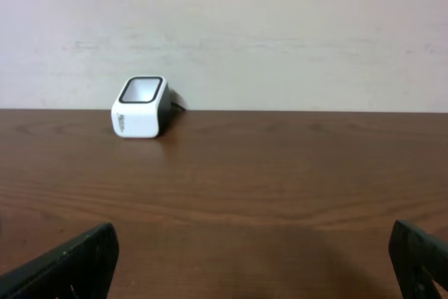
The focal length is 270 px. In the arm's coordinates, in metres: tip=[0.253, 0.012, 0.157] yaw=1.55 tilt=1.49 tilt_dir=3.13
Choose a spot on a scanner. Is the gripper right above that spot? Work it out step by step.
Scanner: at (140, 105)
Spot straight below the gripper: below the picture
Error right in the picture: about -0.200 m
Error up in the picture: about 0.382 m
Picture right, in the arm's axes = (cos(yaw), sin(yaw)) = (cos(1.55), sin(1.55)) = (0.021, 1.000)
Picture up, in the arm's axes = (-sin(yaw), cos(yaw)) = (-1.000, 0.021)
Move = error right * picture right + error up * picture up = -0.200 * (0.021, 1.000) + 0.382 * (-1.000, 0.021) = (-0.386, -0.192) m
Goal = tip + move = (0.253, 0.012) + (-0.386, -0.192) = (-0.133, -0.180) m
Length of the move = sqrt((-0.386)^2 + (-0.192)^2) = 0.431 m
Lined up (within 0.02 m)? 0.431 >= 0.02, so no
